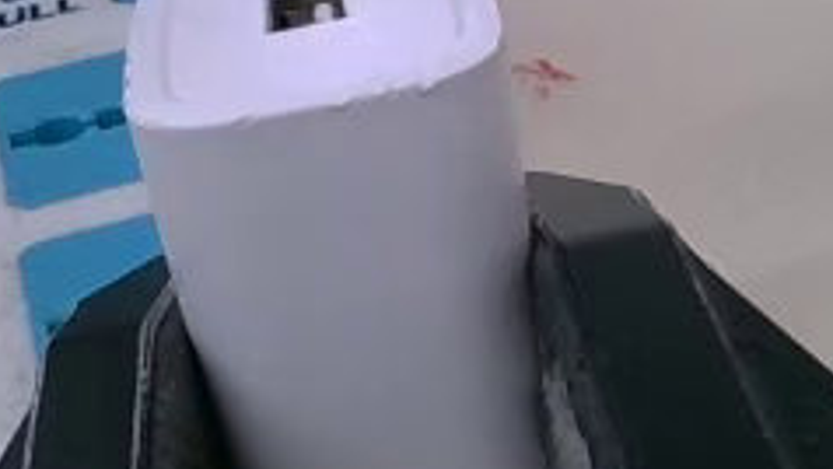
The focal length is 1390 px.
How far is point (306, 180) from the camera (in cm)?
7.5
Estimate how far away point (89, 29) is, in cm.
18.9
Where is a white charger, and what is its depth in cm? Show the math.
Position in the image: (316, 64)
Endpoints: (189, 333), (522, 282)
Apparent span = sqrt((522 - 189)^2 + (333 - 282)^2) = 337 px
True span ≈ 2.0 cm
Depth = focal length * true span / apparent span = 1390 * 2.0 / 337 = 8.2 cm
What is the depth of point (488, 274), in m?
0.080
